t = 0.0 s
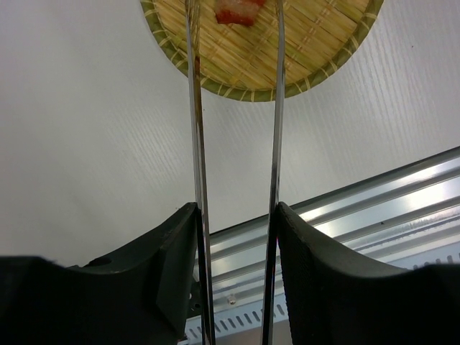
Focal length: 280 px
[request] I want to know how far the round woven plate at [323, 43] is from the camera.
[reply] 21.3 centimetres
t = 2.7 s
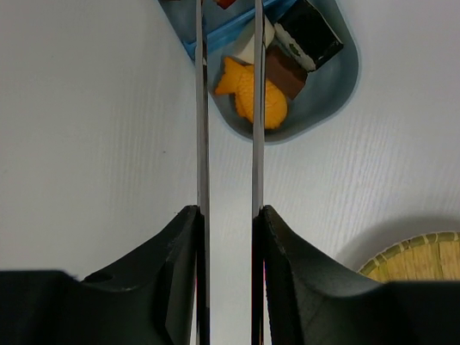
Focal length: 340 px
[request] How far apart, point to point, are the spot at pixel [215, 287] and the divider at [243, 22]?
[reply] 22.3 centimetres
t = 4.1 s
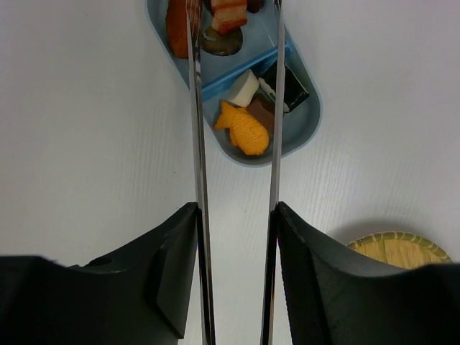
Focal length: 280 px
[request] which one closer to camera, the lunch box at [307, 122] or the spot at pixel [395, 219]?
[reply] the lunch box at [307, 122]
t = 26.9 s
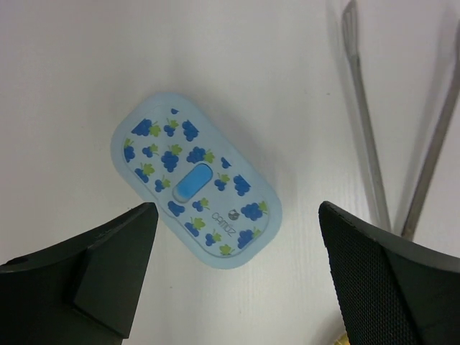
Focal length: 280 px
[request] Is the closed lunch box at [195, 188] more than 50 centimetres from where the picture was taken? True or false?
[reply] false
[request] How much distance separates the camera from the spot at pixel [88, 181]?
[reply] 33.3 centimetres
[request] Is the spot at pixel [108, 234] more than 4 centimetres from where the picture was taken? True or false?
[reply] true
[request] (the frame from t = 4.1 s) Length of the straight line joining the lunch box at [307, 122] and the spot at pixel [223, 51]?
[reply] 10.4 centimetres
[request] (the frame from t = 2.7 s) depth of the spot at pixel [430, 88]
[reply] 26.2 centimetres
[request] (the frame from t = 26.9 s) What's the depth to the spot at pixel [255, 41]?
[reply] 31.5 centimetres
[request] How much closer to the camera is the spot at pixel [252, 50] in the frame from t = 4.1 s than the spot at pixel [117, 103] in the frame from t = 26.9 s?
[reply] 5.6 centimetres
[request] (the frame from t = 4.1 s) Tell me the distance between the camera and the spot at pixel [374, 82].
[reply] 28.7 centimetres
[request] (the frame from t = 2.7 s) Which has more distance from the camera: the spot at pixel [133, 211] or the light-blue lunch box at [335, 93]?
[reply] the spot at pixel [133, 211]
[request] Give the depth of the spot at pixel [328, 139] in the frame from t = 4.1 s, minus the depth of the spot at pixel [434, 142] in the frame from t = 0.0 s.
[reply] 5.1 centimetres
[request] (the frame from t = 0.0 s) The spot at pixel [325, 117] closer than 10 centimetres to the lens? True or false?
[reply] false
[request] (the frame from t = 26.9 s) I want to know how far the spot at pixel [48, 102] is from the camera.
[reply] 33.2 centimetres
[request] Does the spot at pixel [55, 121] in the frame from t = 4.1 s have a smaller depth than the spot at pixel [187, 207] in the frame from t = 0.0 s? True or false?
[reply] false
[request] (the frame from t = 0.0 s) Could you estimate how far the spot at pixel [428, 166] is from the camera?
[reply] 25.5 centimetres
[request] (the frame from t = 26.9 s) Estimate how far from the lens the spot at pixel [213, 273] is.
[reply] 32.9 centimetres
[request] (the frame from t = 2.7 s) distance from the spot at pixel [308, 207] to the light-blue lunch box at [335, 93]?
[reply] 9.8 centimetres
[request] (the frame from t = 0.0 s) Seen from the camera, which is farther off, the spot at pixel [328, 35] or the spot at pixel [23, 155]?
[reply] the spot at pixel [23, 155]
